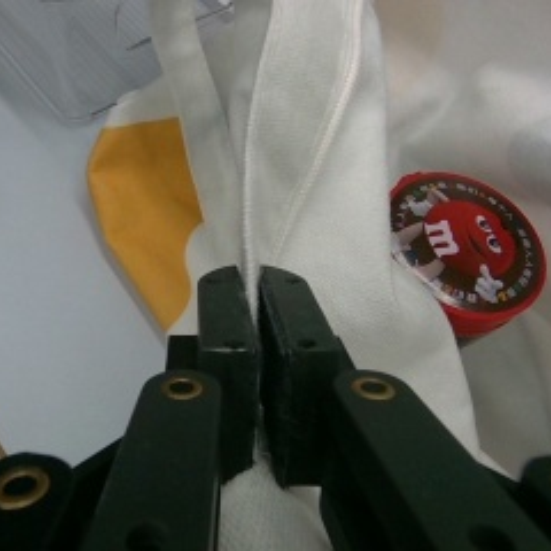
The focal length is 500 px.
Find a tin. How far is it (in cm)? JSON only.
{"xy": [471, 253], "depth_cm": 17.8}
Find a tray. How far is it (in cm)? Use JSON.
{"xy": [65, 58], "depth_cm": 30.8}
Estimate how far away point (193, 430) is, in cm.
6.2
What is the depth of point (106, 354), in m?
0.224
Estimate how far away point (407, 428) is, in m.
0.061
